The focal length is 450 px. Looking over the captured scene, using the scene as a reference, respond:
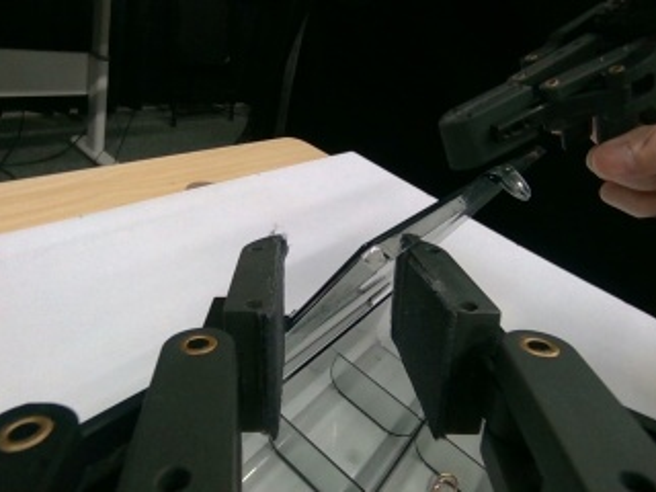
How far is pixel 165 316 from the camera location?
274 mm

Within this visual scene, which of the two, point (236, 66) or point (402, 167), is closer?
point (402, 167)

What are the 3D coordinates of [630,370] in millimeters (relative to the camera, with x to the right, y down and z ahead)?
(260, 107, 398)

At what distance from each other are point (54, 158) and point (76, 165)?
3.25 inches

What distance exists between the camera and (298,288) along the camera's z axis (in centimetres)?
34.2

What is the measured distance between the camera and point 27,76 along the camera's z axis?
1.421 meters

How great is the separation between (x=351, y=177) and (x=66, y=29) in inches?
58.09

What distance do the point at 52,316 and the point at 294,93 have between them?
129.0 centimetres

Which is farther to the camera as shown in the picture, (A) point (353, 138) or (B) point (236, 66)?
(B) point (236, 66)

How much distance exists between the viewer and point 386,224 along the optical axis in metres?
0.478

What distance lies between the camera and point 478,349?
74 mm

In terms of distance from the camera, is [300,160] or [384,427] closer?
[384,427]

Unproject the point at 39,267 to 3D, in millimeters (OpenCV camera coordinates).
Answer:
(-185, 14, 273)

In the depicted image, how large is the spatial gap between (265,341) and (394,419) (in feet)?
0.728

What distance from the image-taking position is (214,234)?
0.364 meters

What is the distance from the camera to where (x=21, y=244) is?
0.283m

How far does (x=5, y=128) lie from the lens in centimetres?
163.8

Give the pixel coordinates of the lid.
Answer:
[439, 210]
